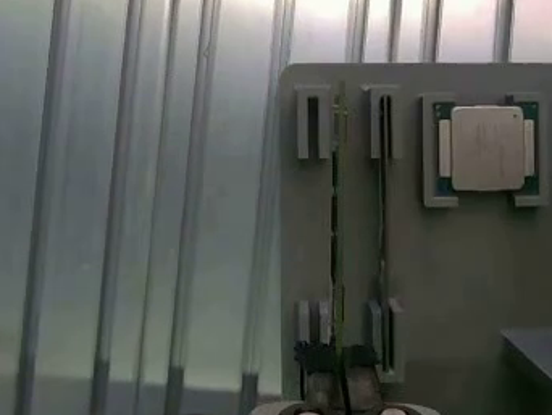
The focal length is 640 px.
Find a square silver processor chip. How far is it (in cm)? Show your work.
Position in the image: (488, 134)
Endpoints: (488, 107), (488, 191)
Apparent span = 191 - 107 = 84 px
Actual span ~ 4.3 cm
Depth = focal length * actual span / apparent span = 640 * 4.3 / 84 = 32.8 cm
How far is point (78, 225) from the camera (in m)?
0.34
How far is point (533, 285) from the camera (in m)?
0.34
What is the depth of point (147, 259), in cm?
33.5
